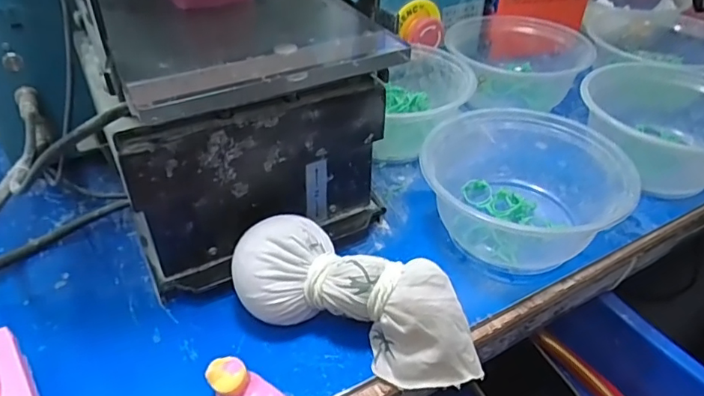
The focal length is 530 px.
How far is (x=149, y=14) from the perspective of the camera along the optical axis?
0.297 meters

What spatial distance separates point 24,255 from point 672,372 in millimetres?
464

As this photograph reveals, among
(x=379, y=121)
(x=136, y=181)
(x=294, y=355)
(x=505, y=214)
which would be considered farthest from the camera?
(x=505, y=214)

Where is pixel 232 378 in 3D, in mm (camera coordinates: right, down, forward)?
(-62, 93, 272)

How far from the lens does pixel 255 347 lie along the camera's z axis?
30.6 centimetres

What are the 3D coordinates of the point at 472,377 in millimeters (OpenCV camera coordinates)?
(68, 100, 293)

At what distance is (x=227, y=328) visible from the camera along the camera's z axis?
12.42 inches

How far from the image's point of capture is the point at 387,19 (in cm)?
28.3

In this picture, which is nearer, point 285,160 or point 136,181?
point 136,181

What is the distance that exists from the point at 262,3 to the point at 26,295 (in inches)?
9.27

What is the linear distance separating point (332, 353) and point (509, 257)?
0.134 m

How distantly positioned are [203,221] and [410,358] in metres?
0.144

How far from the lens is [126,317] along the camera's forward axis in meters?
0.322

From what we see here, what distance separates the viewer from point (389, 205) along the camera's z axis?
0.403 meters

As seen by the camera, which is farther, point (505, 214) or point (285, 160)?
point (505, 214)

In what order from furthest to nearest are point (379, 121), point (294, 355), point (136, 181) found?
point (379, 121), point (294, 355), point (136, 181)

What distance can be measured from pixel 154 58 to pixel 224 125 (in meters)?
0.049

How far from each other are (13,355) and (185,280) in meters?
0.096

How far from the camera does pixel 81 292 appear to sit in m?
0.337

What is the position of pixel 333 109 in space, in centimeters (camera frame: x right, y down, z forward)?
(-1.1, -5.2, 31.0)

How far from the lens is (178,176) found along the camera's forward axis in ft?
0.928

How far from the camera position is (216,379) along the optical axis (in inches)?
10.61

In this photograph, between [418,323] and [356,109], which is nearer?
[418,323]
